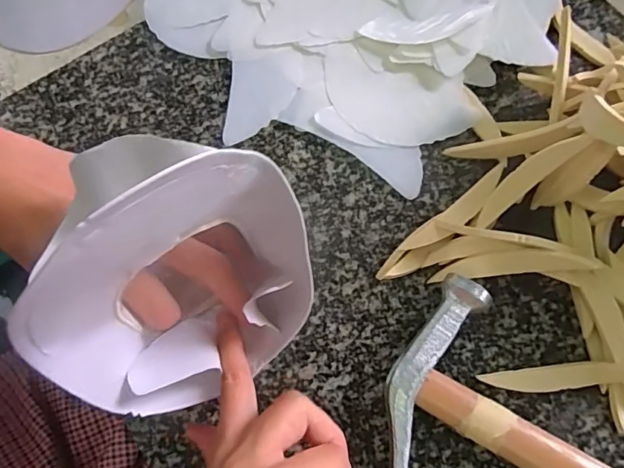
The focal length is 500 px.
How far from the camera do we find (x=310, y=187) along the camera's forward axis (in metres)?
0.345

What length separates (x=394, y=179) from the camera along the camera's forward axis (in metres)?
0.343

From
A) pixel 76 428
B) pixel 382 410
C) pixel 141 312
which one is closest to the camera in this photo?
pixel 141 312

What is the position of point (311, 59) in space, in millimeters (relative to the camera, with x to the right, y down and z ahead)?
(-1, -129, 370)

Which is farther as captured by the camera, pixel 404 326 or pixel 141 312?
pixel 404 326

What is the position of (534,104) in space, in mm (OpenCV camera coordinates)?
(157, -92, 364)

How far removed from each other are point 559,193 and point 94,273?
0.266m

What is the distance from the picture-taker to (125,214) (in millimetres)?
172

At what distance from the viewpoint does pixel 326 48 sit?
0.371m

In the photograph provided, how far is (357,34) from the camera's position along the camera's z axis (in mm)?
372

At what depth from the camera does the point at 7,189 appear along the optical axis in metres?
0.253

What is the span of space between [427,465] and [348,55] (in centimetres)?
27.8

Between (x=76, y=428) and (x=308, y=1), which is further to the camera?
(x=76, y=428)

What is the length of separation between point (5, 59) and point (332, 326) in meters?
0.340

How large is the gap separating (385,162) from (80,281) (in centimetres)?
21.8

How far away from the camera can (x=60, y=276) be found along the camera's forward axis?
0.176 meters

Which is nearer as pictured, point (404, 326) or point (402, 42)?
point (404, 326)

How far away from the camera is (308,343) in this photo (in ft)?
1.021

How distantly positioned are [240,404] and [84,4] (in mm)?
346

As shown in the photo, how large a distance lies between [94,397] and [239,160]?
13.3cm

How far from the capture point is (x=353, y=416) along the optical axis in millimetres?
298

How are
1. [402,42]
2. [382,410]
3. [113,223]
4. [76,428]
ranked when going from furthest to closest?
1. [76,428]
2. [402,42]
3. [382,410]
4. [113,223]

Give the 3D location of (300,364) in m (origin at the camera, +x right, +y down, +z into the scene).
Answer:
(-0.007, 0.080, 0.307)
